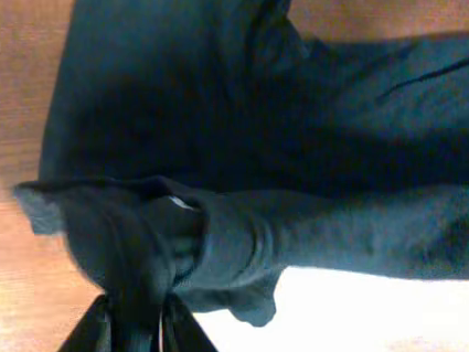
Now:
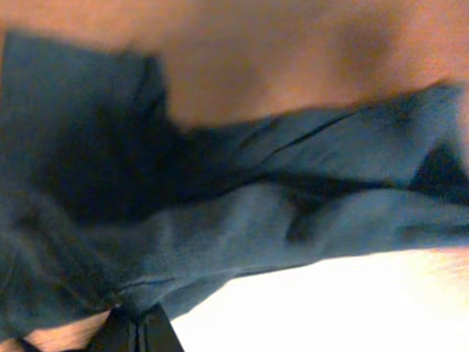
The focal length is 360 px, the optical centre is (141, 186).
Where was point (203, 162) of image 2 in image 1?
[313, 91]
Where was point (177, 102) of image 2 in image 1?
[296, 10]
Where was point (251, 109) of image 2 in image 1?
[382, 29]
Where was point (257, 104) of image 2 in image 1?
[392, 22]
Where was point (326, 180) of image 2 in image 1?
[451, 127]
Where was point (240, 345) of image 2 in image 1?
[309, 291]
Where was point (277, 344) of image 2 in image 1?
[347, 294]
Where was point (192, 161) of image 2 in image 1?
[301, 88]
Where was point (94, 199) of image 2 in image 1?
[184, 122]
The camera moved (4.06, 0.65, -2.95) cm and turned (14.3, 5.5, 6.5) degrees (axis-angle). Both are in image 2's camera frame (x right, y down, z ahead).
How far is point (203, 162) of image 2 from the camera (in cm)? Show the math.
In image 1: (313, 91)
Lens distortion: small
Without the rotation = (313, 91) rotated by (-14.3, -5.5, -6.5) degrees = (261, 169)
Parallax in x = 261 - 203 = 58 px
Pixels from centre = 261 - 141 = 120 px
Depth = (focal length × move right - pixels from centre × move ahead) / parallax = (360 × 4.06 - 120 × (-2.95)) / 58 = (1461.6 - (-354)) / 58 = 1815.6 / 58 = 31.3 cm
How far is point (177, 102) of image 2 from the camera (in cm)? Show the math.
In image 1: (296, 10)
Lens distortion: small
Without the rotation = (296, 10) rotated by (-14.3, -5.5, -6.5) degrees = (232, 102)
Parallax in x = 232 - 177 = 55 px
Pixels from centre = 232 - 141 = 91 px
Depth = (focal length × move right - pixels from centre × move ahead) / parallax = (360 × 4.06 - 91 × (-2.95)) / 55 = (1461.6 - (-268.45)) / 55 = 1730.05 / 55 = 31.5 cm
